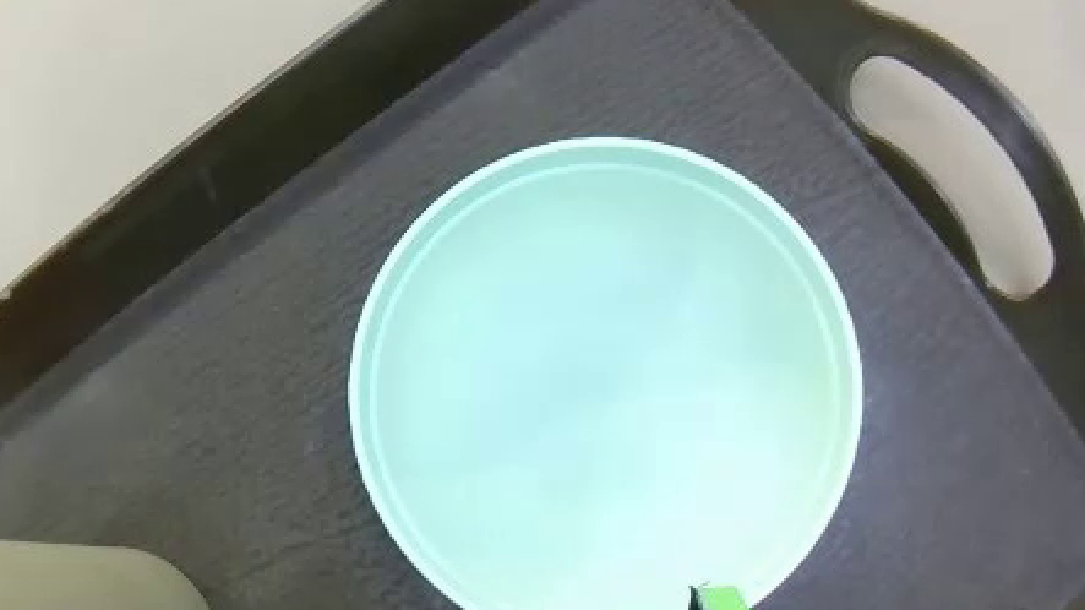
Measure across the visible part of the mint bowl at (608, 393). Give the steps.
Real span ≈ 11.3 cm
Opposite edges: (378, 511), (831, 272)
Apparent span = √((831 − 378)² + (511 − 272)²) = 512 px
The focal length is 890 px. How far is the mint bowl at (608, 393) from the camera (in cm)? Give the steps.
Depth = focal length × real span ÷ apparent span = 890 × 11.3 ÷ 512 = 19.6 cm
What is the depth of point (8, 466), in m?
0.267
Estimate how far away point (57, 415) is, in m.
0.268
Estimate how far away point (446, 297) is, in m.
0.207
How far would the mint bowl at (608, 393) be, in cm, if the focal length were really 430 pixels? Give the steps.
Depth = focal length × real span ÷ apparent span = 430 × 11.3 ÷ 512 = 9.5 cm
